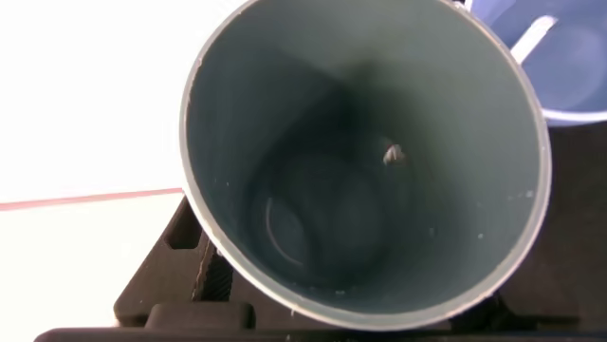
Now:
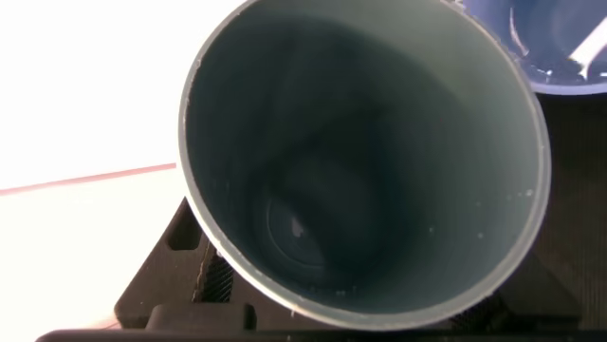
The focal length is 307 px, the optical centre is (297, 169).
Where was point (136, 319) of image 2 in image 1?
on the gripper
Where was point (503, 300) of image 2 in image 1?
on the gripper
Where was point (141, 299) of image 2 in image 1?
on the gripper
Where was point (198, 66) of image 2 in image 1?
on the gripper
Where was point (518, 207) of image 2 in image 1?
on the gripper
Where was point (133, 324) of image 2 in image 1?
on the gripper
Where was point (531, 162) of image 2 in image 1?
on the gripper
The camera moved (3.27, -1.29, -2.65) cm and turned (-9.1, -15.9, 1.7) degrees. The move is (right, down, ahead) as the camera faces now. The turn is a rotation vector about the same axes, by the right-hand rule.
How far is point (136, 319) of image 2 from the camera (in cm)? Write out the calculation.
Match in image 1: it moves with the camera, so can't triangulate
Depth ~ 6.7 cm
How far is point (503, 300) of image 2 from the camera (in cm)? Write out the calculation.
Match in image 1: it moves with the camera, so can't triangulate
Depth ~ 6.9 cm
